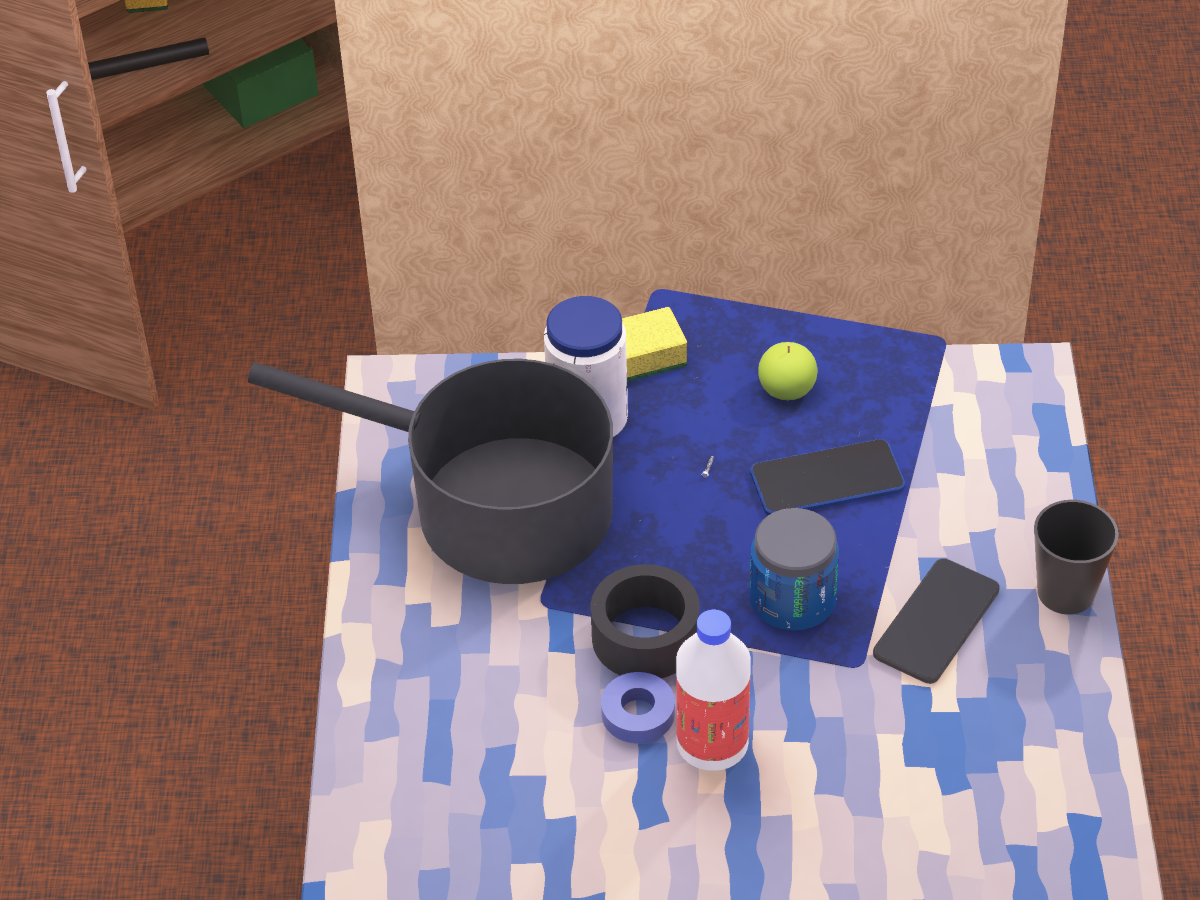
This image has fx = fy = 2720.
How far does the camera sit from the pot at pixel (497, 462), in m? 2.77
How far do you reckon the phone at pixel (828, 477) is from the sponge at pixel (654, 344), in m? 0.24
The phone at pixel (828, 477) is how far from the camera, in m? 2.74
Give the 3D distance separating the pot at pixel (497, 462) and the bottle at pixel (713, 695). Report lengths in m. 0.45
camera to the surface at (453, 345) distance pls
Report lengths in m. 3.30
